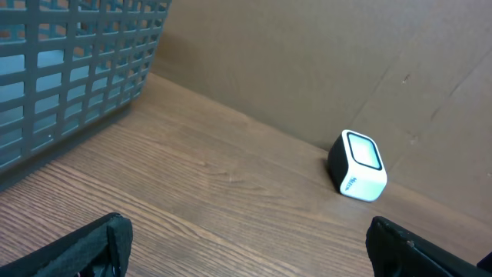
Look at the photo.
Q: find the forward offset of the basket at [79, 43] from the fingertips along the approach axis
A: 17.4cm.
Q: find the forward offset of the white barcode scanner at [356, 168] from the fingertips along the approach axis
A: 32.3cm.
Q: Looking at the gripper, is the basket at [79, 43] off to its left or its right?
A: Left.
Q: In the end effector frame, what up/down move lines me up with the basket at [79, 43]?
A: Up by 5.1cm.
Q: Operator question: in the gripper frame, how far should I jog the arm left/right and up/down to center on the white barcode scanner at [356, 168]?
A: Right by 20.3cm and down by 18.0cm.
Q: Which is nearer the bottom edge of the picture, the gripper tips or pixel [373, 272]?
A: Pixel [373, 272].
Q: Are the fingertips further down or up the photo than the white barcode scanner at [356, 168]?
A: Down.
